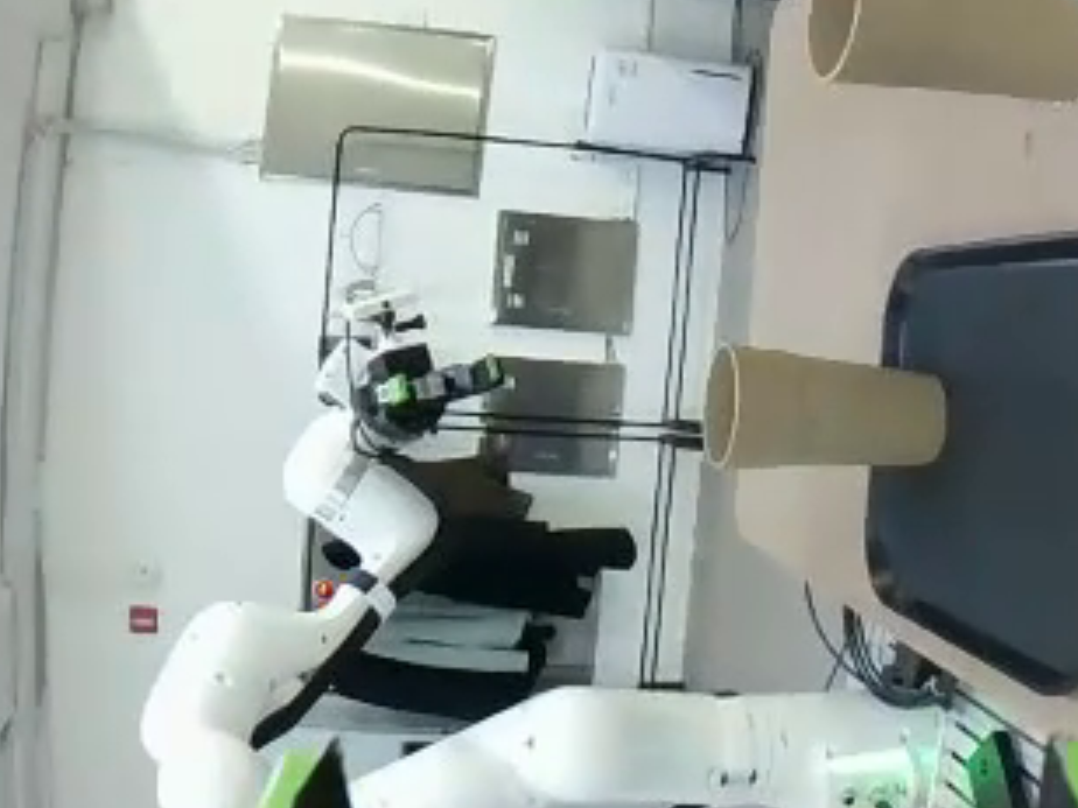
Prompt: Let me know whether the tall tapered tan-brown matte tumbler at (778,410) exceeds 100 millimeters in width.
Response: no

Prompt: What size is the tall tapered tan-brown matte tumbler at (778,410) along its longest edge?
Response: 166 millimeters

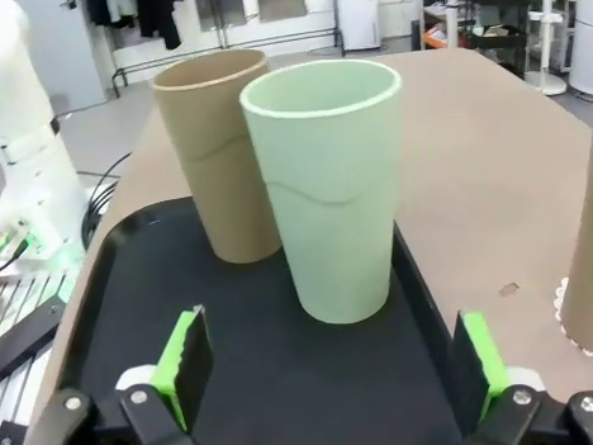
Prompt: Let me know whether the mint cup at (323,121) exceeds 100 millimeters in width.
Response: no

Prompt: What size is the mint cup at (323,121) along its longest edge?
Response: 170 millimeters

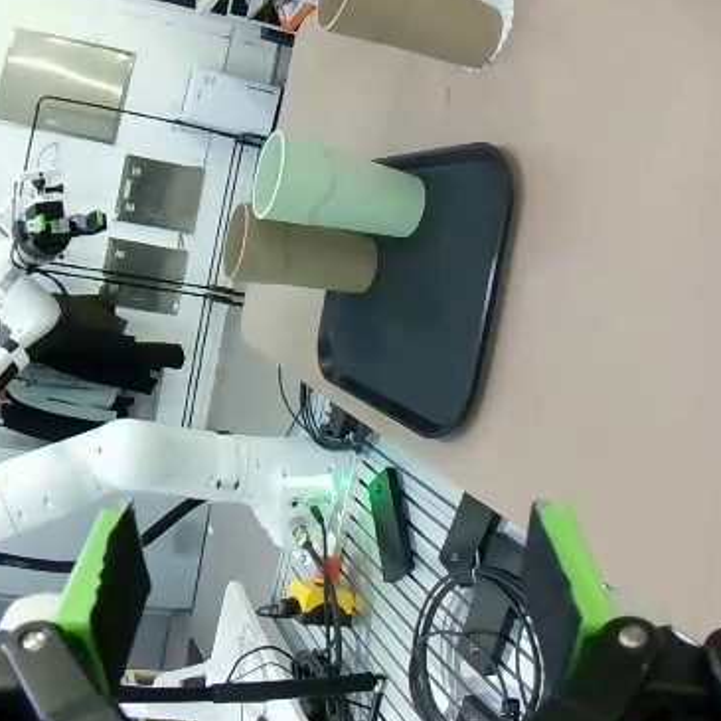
Prompt: Let me know whether the cup at (307,182) exceeds 30 millimeters in width.
Response: yes

Prompt: What size is the cup at (307,182) along its longest edge?
Response: 170 millimeters

